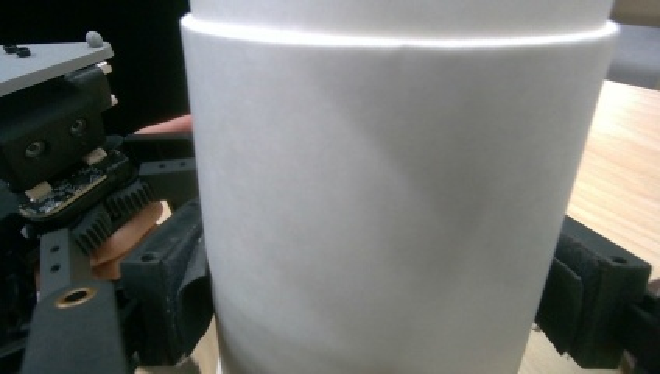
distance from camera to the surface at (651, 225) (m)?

The surface at (651, 225) sits about 0.243 m away.

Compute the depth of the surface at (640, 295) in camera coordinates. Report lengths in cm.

Roughly 6.4 cm.

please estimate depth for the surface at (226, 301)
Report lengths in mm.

Close to 65 mm.

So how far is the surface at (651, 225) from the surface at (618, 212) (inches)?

That's roughly 0.8 in.

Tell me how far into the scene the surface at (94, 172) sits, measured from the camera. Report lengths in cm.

The surface at (94, 172) sits about 15.4 cm away.

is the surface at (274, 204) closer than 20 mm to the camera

No

